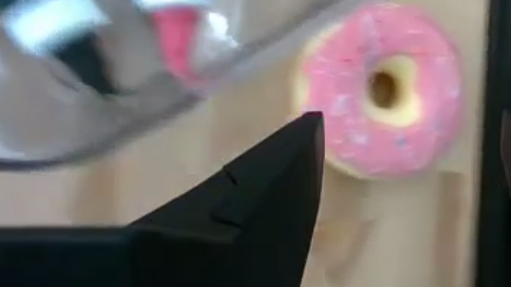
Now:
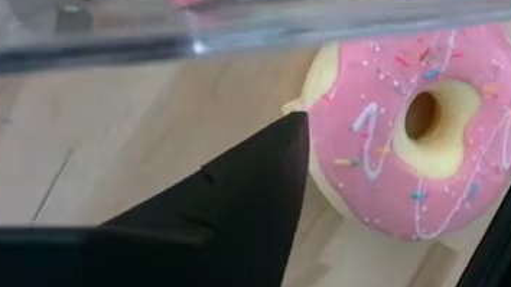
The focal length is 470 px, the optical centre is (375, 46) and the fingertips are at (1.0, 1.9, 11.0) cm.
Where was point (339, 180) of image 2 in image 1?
[341, 153]
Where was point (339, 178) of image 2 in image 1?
[340, 151]
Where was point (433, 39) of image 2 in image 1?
[360, 36]
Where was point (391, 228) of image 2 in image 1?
[394, 170]
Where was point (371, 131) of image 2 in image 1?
[348, 113]
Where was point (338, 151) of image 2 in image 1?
[332, 135]
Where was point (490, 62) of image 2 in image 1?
[409, 33]
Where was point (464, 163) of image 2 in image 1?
[424, 106]
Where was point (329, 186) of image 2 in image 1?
[339, 161]
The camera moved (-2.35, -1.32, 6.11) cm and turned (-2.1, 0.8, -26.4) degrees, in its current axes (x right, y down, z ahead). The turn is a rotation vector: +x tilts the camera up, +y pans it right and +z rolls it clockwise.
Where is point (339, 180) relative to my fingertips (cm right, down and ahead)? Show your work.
Same point in image 1: (341, 153)
Lens distortion: small
Without the rotation = (341, 153) rotated by (2.1, -0.8, 26.4) degrees = (295, 108)
Disparity in y = 108 - 180 = -72 px
Pixels from centre = 108 - 46 = 62 px
Depth = (focal length · move down - pixels from centre · move ahead) / disparity = (470 · (-1.32) - 62 · 6.11) / (-72) = (-620.4 - 378.82) / (-72) = -999.22 / (-72) = 13.9 cm
Right of the camera = (x - centre x) · depth / focal length = (339 - 375) · 13.9 / 470 = -1.1 cm
Down from the camera = (y - centre y) · depth / focal length = (180 - 46) · 13.9 / 470 = 4.0 cm
From the fingertips = (right, down, depth) - fingertips = (-1.1, 4.0, 13.9) - (1.0, 1.9, 11.0) = (-2.1, 2.1, 2.9) cm
Between the fingers? no
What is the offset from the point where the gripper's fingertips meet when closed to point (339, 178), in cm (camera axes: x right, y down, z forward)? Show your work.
Same point in image 1: (340, 151)
Lens distortion: small
Without the rotation = (340, 151) rotated by (2.1, -0.8, 26.4) degrees = (295, 106)
Disparity in y = 106 - 178 = -72 px
Pixels from centre = 106 - 46 = 60 px
Depth = (focal length · move down - pixels from centre · move ahead) / disparity = (470 · (-1.32) - 60 · 6.11) / (-72) = (-620.4 - 366.6) / (-72) = -987 / (-72) = 13.7 cm
Right of the camera = (x - centre x) · depth / focal length = (339 - 375) · 13.7 / 470 = -1.0 cm
Down from the camera = (y - centre y) · depth / focal length = (178 - 46) · 13.7 / 470 = 3.8 cm
From the fingertips = (right, down, depth) - fingertips = (-1.0, 3.8, 13.7) - (1.0, 1.9, 11.0) = (-2.0, 1.9, 2.7) cm
Between the fingers? no
